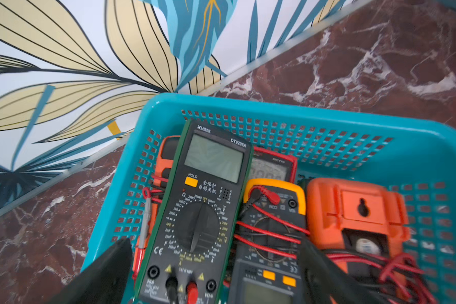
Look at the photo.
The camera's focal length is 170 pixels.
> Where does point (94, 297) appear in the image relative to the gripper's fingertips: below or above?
below
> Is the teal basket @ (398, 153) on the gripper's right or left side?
right
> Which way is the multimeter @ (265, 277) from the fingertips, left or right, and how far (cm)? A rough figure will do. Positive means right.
+5
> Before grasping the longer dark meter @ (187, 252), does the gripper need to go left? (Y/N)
Y
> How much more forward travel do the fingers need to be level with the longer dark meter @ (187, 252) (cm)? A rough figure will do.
4
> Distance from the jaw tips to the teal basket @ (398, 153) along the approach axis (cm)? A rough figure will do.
11
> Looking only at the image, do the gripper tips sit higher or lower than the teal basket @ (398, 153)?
lower
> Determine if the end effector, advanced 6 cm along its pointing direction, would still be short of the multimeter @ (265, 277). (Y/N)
N
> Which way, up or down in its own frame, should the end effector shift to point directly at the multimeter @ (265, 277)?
down
